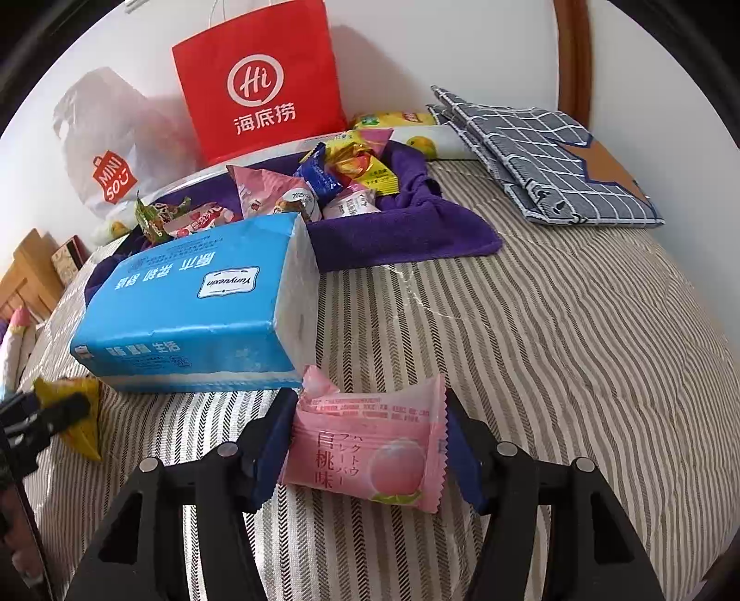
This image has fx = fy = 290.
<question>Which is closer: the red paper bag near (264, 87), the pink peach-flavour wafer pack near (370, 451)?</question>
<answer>That would be the pink peach-flavour wafer pack.</answer>
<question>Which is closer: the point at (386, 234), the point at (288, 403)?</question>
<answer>That would be the point at (288, 403).</answer>
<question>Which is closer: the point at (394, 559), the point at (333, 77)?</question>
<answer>That would be the point at (394, 559).</answer>
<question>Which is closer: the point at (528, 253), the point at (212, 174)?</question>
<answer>That would be the point at (528, 253).</answer>
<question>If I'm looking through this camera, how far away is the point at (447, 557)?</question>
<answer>That's 7.9 centimeters.</answer>
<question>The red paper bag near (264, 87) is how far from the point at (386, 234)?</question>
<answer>It comes to 32.0 centimeters.</answer>
